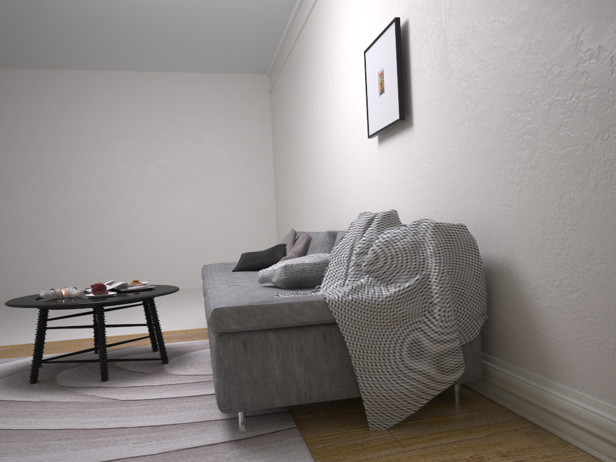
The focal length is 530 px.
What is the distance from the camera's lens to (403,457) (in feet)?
5.69

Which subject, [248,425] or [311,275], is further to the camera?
[311,275]

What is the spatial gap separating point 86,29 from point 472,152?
18.0ft

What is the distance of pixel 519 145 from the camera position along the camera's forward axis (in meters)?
2.01

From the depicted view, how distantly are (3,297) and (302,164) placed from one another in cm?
466

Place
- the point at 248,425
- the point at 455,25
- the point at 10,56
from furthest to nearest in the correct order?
the point at 10,56
the point at 455,25
the point at 248,425

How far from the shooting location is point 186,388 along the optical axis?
8.54ft

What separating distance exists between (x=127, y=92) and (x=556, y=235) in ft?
23.8

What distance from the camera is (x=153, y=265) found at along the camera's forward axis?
780 centimetres

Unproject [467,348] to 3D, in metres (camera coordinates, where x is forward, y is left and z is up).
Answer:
(2.16, -0.56, -0.47)

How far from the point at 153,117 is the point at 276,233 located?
2.49 m

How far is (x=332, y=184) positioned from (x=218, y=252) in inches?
148

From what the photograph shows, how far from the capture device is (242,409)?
1.94 m

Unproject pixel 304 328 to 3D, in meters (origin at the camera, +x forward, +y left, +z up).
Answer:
(2.01, 0.09, -0.36)

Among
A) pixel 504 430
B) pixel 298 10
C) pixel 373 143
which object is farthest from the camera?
pixel 298 10

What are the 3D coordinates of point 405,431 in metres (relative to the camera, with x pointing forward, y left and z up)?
(1.96, -0.28, -0.73)

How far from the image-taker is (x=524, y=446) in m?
1.77

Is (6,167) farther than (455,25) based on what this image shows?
Yes

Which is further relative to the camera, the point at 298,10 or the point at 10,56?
the point at 10,56

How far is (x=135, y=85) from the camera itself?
7760 mm

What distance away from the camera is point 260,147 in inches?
322

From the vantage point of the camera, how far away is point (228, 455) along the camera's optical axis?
1.79 metres

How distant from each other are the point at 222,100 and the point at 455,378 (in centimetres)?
689
